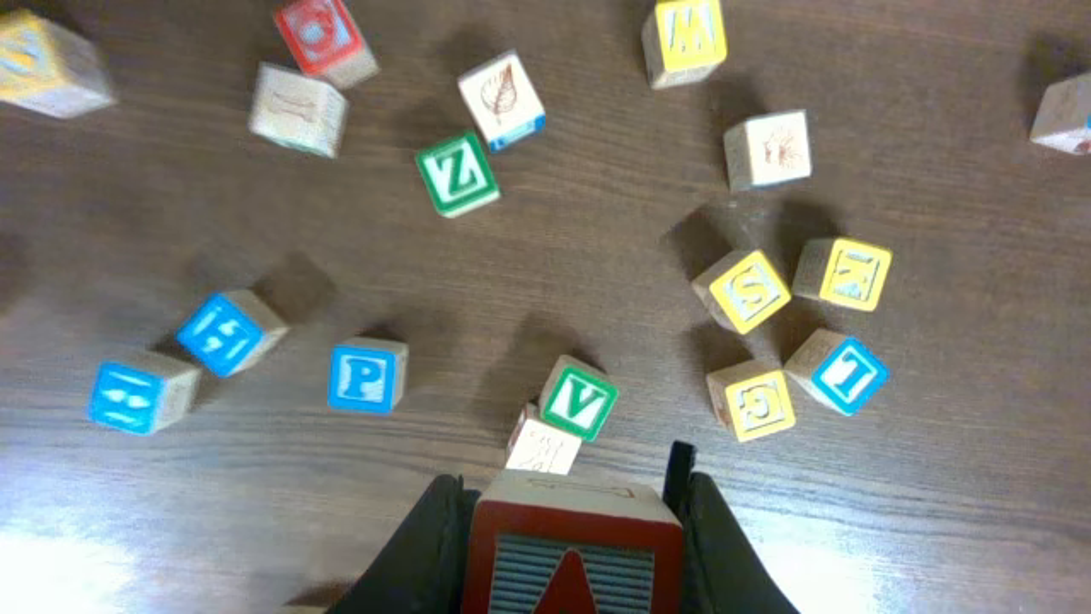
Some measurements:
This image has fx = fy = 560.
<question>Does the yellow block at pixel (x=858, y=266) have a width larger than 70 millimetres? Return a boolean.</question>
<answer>False</answer>
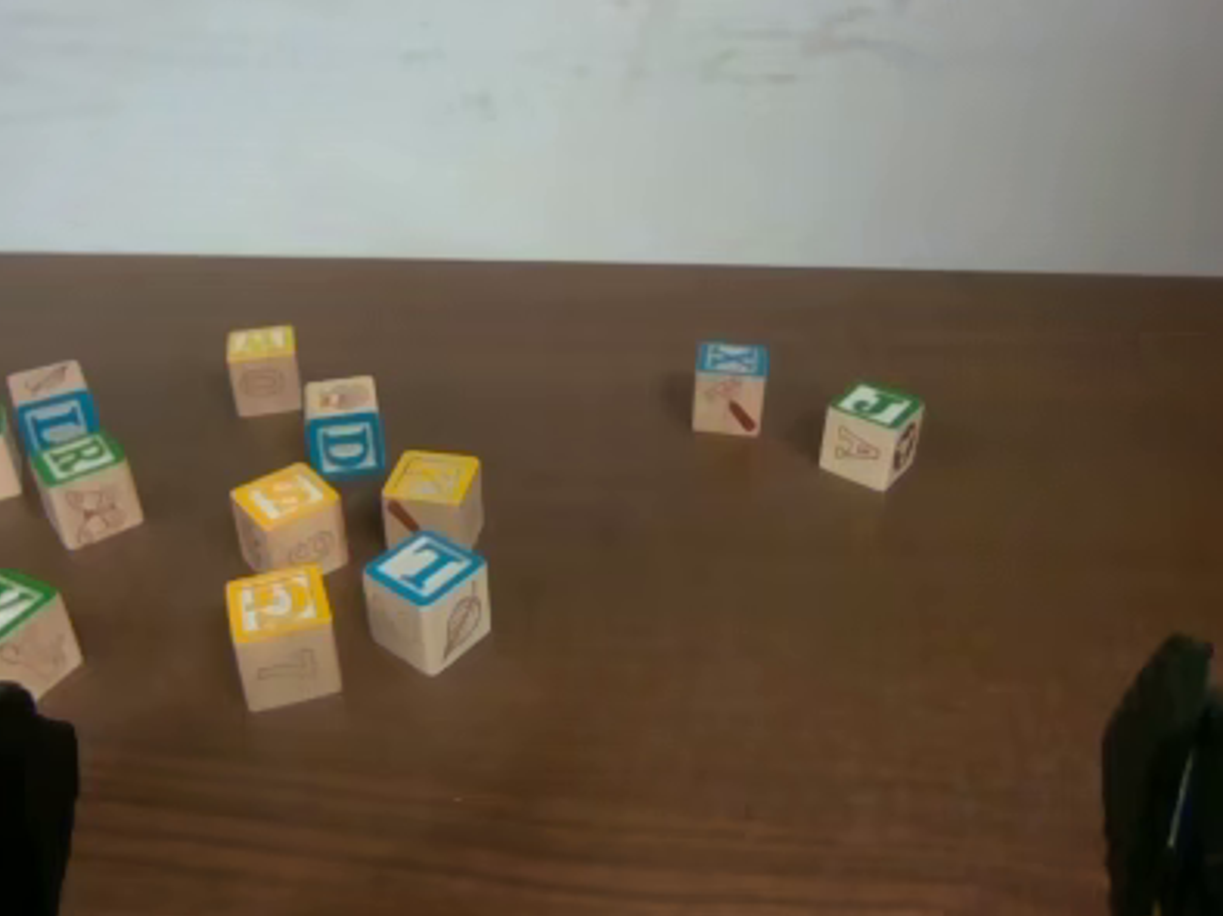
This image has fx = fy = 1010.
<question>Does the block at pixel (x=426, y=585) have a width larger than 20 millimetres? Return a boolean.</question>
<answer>True</answer>
